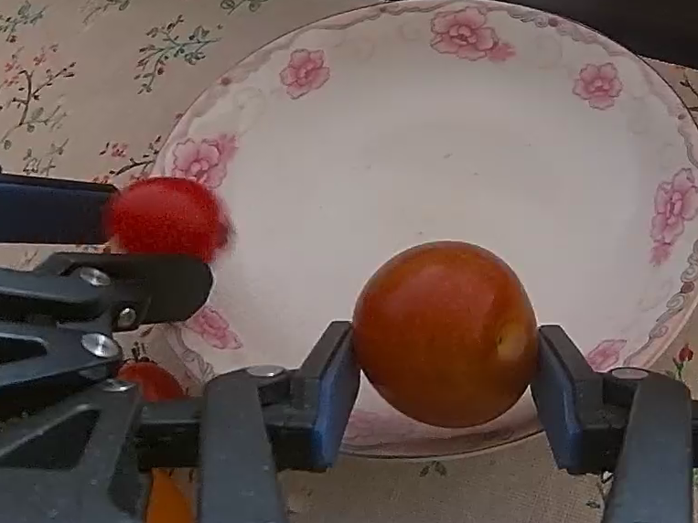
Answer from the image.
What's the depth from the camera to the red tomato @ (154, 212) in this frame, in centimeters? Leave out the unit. 17.1
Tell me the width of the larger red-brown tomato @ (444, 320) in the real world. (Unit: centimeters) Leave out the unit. 3.4
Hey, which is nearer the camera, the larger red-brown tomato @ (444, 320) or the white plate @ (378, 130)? larger red-brown tomato
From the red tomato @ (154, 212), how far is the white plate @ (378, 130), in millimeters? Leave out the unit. 103
